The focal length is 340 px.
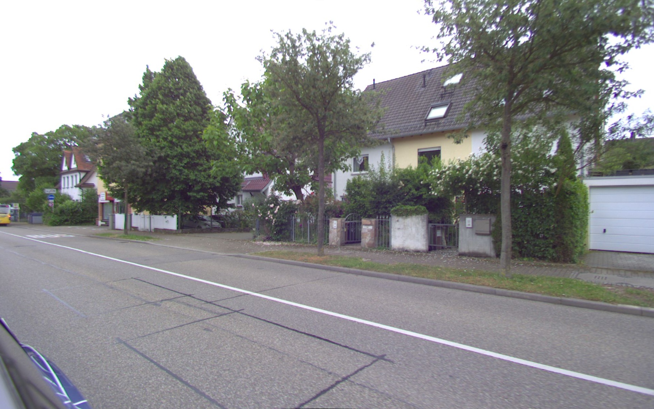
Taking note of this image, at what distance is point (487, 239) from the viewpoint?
31.7ft

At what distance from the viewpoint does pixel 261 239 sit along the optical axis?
1591 centimetres

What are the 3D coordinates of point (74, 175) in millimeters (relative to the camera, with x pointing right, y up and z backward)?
(-32577, 3616, -44682)

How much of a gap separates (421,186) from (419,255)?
9.72 ft

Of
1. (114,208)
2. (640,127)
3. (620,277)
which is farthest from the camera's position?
(114,208)

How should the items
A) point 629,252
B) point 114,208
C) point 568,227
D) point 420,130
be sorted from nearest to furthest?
1. point 568,227
2. point 629,252
3. point 420,130
4. point 114,208

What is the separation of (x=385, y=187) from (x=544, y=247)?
516 cm

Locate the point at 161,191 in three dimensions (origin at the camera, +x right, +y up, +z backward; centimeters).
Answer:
(-1000, 74, -2119)

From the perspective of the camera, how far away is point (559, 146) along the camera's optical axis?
9.94 metres

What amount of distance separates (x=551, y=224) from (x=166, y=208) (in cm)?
2064

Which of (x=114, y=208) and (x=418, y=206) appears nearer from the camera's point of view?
(x=418, y=206)

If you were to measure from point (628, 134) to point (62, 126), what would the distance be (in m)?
68.9

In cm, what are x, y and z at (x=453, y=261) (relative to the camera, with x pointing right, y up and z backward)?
(343, -149, -888)

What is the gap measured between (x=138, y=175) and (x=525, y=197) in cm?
1897

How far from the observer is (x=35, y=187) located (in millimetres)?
49870

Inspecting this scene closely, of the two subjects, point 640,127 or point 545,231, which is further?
point 545,231

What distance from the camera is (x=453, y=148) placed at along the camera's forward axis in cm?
1913

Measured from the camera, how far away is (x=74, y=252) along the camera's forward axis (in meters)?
12.9

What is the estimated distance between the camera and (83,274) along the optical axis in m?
7.99

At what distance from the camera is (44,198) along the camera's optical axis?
44.4 metres

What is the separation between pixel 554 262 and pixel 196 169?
63.8 feet

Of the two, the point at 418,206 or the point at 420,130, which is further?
the point at 420,130

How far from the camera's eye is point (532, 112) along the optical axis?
27.0 feet
